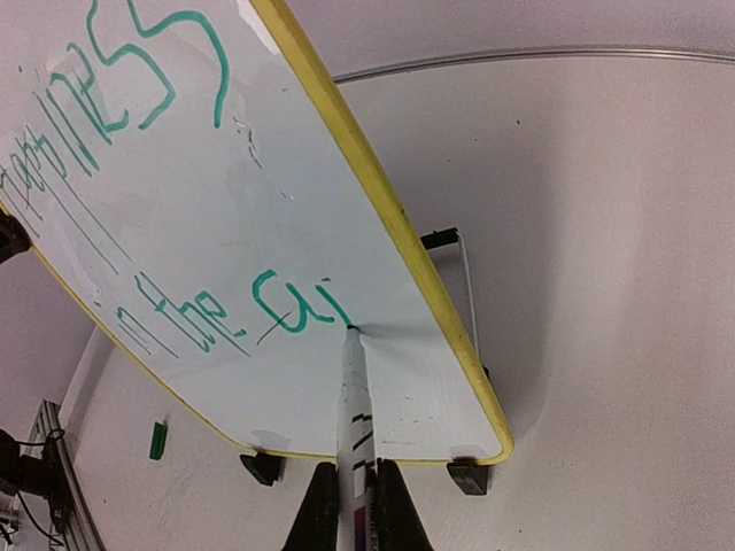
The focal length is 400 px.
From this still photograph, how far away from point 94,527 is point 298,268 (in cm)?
53.2

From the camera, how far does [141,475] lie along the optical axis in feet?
1.197

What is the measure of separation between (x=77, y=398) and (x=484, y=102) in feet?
2.482

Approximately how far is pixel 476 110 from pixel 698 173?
210mm

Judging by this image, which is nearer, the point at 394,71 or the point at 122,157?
the point at 122,157

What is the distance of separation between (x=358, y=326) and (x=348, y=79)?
48.4cm

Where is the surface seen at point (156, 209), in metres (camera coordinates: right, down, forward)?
(-0.073, -0.024, 0.129)

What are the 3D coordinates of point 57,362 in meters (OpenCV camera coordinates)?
(-0.579, 0.164, 0.601)

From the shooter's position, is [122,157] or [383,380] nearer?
[122,157]

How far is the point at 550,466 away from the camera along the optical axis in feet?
0.592

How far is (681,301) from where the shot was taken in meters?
0.176

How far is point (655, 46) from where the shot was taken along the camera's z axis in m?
0.261

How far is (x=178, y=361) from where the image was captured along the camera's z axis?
205 mm

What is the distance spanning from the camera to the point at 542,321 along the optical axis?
22.3 cm

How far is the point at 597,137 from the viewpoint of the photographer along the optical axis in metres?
0.256

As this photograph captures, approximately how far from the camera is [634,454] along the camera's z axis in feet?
0.517

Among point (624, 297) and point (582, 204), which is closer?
point (624, 297)
